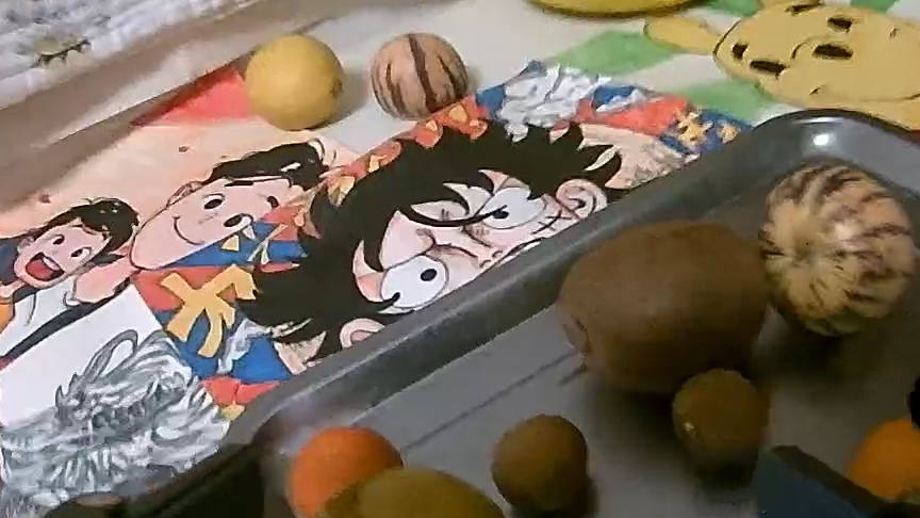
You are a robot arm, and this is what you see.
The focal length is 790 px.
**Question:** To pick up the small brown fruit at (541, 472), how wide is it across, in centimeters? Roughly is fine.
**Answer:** 3 cm

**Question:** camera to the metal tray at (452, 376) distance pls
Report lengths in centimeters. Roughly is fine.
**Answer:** 27 cm

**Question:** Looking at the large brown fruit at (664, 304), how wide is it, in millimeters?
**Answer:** 62 mm

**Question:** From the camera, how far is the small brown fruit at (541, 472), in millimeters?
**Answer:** 211 mm

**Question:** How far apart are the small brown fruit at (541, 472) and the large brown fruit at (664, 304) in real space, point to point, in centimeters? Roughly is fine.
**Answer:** 6 cm

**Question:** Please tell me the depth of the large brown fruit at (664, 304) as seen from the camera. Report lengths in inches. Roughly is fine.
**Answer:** 9 in

